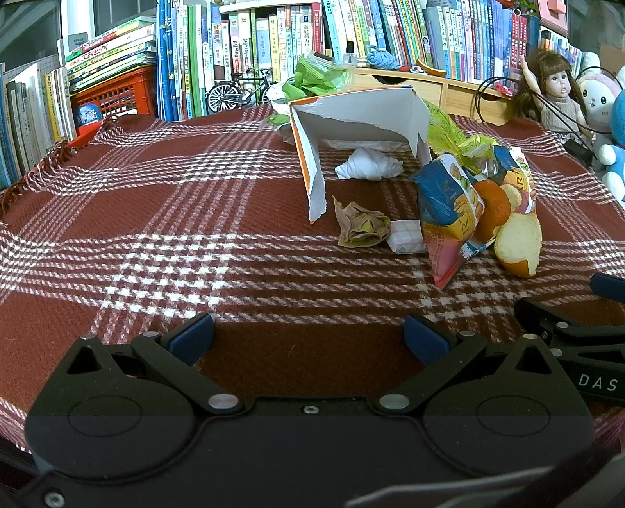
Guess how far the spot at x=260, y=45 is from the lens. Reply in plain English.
Roughly 50.9 cm.
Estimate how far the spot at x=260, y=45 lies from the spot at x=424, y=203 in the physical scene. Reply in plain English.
56.4 cm
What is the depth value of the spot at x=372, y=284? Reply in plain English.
The camera is 17.3 cm from the spot at x=372, y=284.
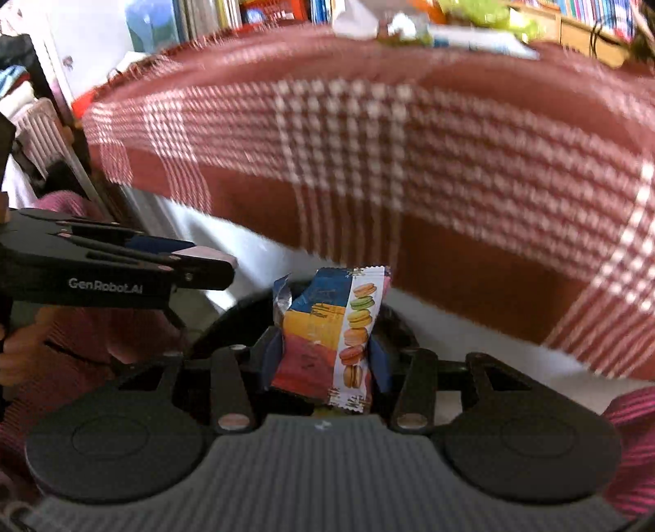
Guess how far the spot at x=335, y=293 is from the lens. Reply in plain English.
Roughly 14.0 cm.
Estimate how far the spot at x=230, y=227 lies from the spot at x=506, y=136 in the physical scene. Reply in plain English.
40.8 cm
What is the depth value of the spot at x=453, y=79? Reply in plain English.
The camera is 12.5 cm from the spot at x=453, y=79.
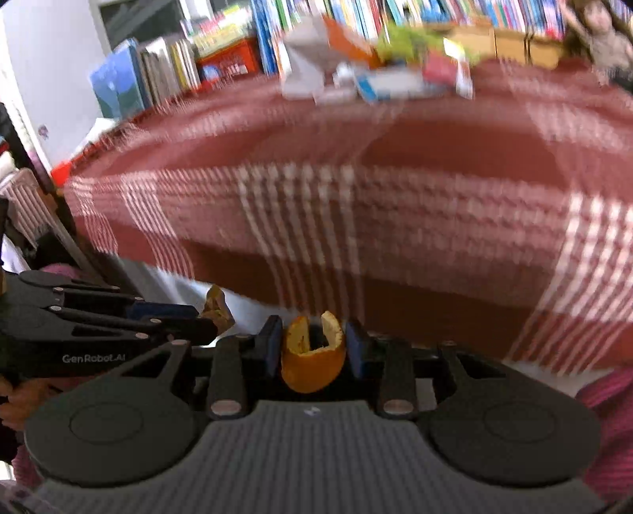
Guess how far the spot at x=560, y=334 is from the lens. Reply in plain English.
Roughly 13.9 cm.
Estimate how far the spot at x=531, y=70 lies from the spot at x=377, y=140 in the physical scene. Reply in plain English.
46.8 cm
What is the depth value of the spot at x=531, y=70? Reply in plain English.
The camera is 34.5 cm from the spot at x=531, y=70.
